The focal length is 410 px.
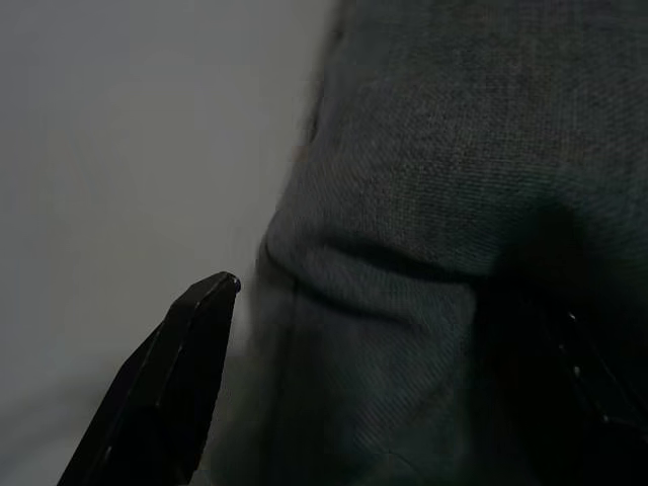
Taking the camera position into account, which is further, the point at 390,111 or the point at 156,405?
the point at 390,111

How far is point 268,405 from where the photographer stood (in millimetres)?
120

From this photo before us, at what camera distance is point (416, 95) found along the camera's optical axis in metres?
0.087

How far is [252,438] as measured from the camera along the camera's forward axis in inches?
4.74

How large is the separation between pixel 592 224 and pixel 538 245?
0.034 ft

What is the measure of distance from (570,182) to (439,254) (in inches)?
1.07

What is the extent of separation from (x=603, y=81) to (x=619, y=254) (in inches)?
1.22

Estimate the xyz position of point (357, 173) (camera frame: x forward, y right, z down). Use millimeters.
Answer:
(91, 6, -15)

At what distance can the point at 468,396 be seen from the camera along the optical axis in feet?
0.312

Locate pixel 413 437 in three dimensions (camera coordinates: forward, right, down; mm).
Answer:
(93, 18, 45)

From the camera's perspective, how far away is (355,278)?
95mm

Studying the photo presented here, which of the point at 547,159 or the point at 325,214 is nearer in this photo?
the point at 547,159

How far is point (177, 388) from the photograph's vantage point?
72 mm

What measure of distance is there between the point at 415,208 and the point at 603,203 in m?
0.032

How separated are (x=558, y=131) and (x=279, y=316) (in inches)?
3.52

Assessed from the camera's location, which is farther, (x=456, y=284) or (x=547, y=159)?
(x=456, y=284)

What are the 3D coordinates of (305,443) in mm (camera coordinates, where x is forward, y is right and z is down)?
(103, -7, 51)

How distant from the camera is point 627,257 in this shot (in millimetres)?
70

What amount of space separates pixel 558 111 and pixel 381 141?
0.111 feet

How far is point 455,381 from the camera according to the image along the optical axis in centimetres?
9.3

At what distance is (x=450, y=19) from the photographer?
9.1 cm
